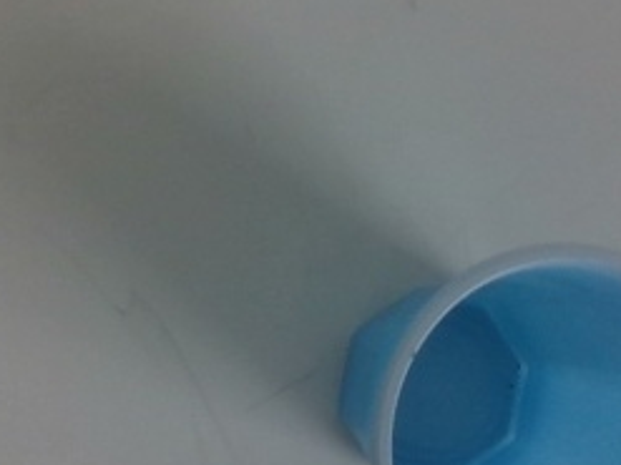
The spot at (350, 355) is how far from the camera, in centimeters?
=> 27.9 cm
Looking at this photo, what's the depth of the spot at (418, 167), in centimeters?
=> 28.3 cm
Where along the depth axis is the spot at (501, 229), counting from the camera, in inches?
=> 11.3 in
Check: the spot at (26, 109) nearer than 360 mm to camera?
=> yes
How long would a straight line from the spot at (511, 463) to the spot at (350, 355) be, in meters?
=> 0.047 m
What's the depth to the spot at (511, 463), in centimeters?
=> 27.5 cm
